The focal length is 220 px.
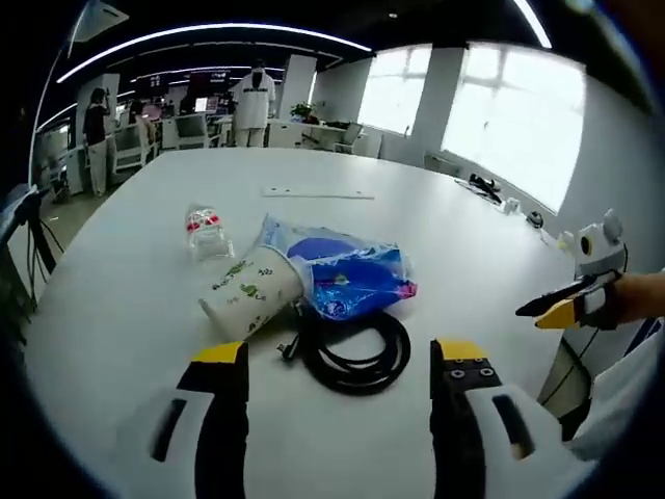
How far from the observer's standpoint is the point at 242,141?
227.3cm

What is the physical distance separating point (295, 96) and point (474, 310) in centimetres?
609.9

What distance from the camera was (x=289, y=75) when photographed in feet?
13.988

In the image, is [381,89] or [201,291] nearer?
[201,291]

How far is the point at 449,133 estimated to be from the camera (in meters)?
2.422

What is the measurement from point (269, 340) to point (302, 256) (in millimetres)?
126

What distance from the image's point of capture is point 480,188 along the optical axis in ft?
4.457

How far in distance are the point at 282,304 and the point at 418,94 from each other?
3.821m

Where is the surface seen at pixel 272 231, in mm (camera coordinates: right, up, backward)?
(-97, 23, -309)

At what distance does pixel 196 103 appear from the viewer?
209.3 cm

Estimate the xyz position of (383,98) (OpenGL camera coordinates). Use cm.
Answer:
(85.8, 285.0, -344.4)

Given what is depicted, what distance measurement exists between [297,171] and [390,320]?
56.5 cm

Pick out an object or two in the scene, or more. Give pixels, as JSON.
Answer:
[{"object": "coiled black cable", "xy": [358, 355]}, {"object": "white table", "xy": [134, 303]}]

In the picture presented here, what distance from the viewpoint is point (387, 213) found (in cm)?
50.9

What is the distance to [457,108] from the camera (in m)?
2.193

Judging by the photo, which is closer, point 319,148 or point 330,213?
point 330,213

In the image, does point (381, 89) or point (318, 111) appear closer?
point (381, 89)

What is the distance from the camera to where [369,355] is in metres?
0.200
